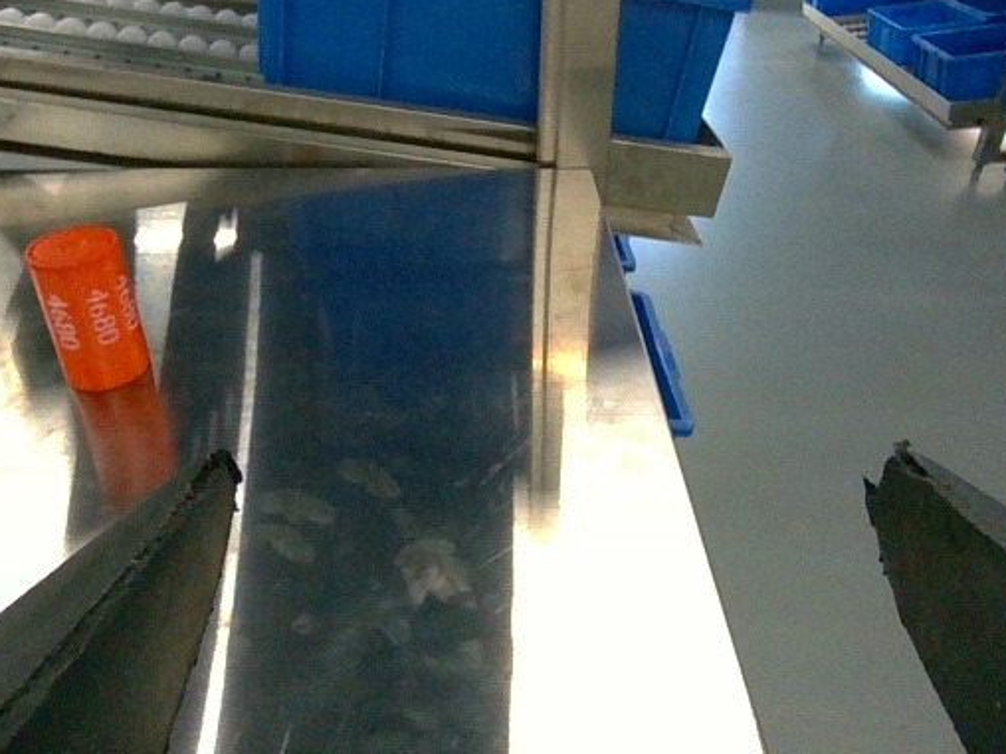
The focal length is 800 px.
[request] The capacitor — depth, in cm? Format: JSON
[reply] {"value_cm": 42.1}
[request] The capacitor length, in cm? Format: JSON
[reply] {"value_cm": 9.4}
